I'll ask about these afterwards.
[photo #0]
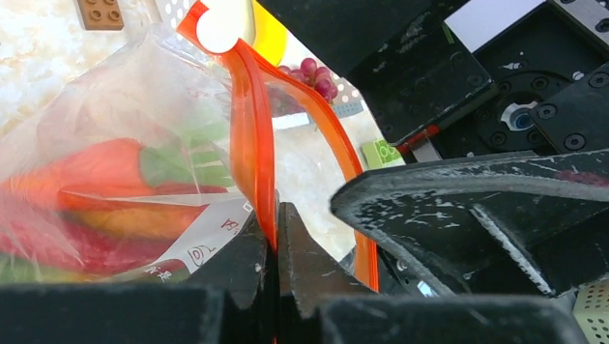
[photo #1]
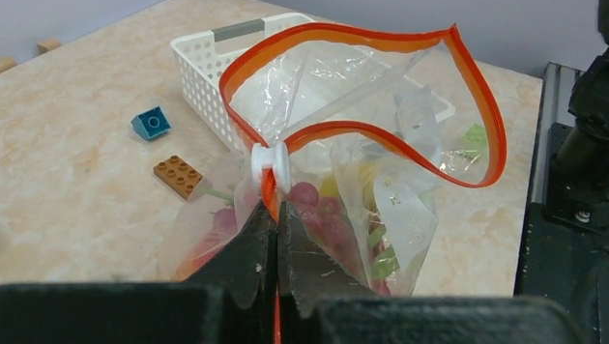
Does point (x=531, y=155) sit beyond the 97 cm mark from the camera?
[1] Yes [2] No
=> 2
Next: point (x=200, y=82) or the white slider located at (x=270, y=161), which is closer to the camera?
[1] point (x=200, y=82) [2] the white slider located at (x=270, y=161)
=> 2
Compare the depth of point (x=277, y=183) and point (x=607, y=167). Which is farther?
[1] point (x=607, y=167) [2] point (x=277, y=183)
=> 1
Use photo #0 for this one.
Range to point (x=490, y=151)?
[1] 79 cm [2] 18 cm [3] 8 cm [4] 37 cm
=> 2
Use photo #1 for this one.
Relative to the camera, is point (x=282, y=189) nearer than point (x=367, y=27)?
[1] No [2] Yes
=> 2
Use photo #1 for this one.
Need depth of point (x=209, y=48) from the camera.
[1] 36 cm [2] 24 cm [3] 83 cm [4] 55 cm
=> 4
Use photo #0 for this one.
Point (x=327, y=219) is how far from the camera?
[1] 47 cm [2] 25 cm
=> 1
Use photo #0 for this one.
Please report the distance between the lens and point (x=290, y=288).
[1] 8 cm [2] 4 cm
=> 1
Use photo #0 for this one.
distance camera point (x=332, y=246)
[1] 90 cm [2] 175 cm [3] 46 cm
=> 3
